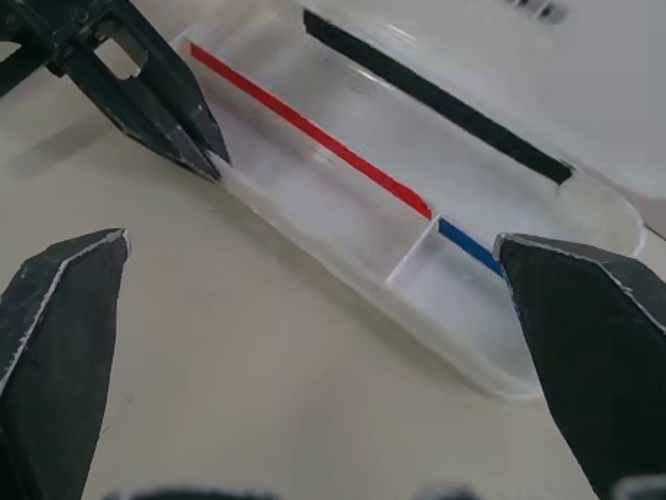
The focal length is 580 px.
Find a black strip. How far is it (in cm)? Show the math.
Pixel: (458, 113)
Opposite edges: (303, 19), (567, 178)
Size in pixels = √((567 − 303)² + (178 − 19)²) = 308 px
Physical size ≈ 14.1 cm
Depth = focal length × physical size / size in pixels = 580 × 14.1 / 308 = 26.6 cm
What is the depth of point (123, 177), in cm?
23.1
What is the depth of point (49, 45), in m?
0.196
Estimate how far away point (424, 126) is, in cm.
26.4
